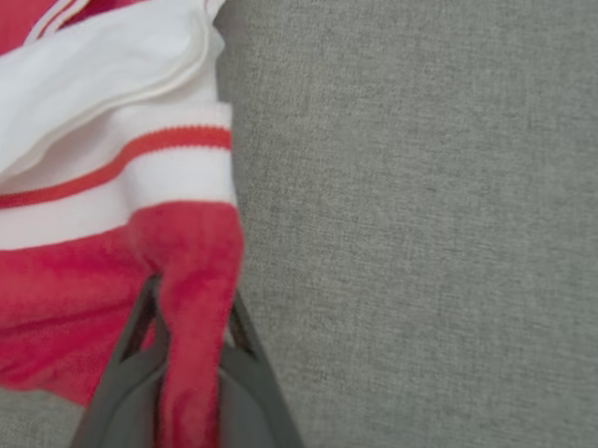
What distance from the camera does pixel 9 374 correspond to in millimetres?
130

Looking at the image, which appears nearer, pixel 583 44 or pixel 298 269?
pixel 298 269

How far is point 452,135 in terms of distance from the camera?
0.183 metres

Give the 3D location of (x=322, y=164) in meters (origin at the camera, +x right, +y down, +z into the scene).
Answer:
(0.007, -0.020, 0.172)

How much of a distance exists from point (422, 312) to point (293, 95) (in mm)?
85

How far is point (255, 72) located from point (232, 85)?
10 millimetres

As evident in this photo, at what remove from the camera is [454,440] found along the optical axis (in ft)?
0.496

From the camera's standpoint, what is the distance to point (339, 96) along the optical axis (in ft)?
0.601

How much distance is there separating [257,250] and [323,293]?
0.024 m

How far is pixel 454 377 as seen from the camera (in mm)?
157

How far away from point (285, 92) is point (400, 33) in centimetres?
5.0

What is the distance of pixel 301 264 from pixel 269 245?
0.012m

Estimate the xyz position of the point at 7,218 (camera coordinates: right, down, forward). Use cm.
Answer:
(-8.1, -0.2, 12.3)

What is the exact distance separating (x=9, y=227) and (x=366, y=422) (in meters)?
0.117

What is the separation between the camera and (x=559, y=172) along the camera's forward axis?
7.25 inches

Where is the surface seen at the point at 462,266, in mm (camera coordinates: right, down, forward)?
(49, 13, 168)

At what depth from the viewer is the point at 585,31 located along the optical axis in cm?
20.8

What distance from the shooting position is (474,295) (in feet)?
0.542

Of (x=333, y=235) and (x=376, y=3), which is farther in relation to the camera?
(x=376, y=3)

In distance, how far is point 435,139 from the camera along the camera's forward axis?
182 mm

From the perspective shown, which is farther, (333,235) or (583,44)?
(583,44)
